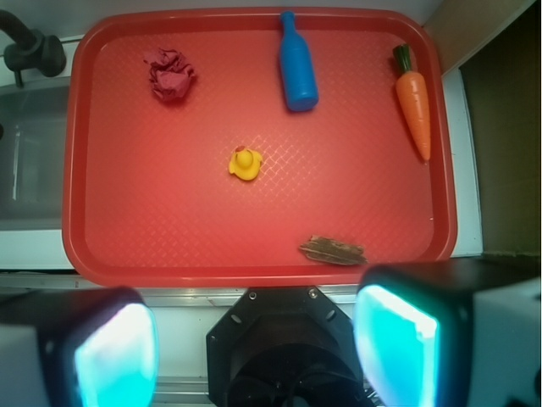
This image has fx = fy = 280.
Question: If I drew a straight line from the red paper at (x=170, y=74) to the orange carrot at (x=414, y=105), how long would it be? In centimetres, please. Return JSON.
Answer: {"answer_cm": 24.9}

Question: If I drew a straight line from the blue bottle at (x=296, y=64) to the flat brownish scrap at (x=332, y=249), how long would it be? In centimetres, please. Return JSON.
Answer: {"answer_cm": 18.5}

Question: If I drew a straight line from the yellow duck at (x=244, y=164) to point (x=257, y=197), how long would it be? In centimetres, please. Return JSON.
Answer: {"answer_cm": 3.6}

Question: If I drew a straight line from point (x=205, y=186) to point (x=196, y=256), how long would it be? In centimetres, please. Return JSON.
Answer: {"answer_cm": 7.1}

Question: If I drew a straight line from point (x=207, y=318) to point (x=423, y=186), how long would it be? In centimetres, please. Return JSON.
Answer: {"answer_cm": 26.1}

Question: If I drew a straight line from point (x=263, y=298) to point (x=359, y=85), how long would it be? In centimetres, please. Return JSON.
Answer: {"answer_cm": 24.2}

Question: Would you say point (x=205, y=186) sits under 60 cm away from the camera? Return JSON.
Answer: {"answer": true}

Question: For this image, determine the depth of the red paper at (x=170, y=74). In centimetres, please. Return JSON.
Answer: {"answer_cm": 27.3}

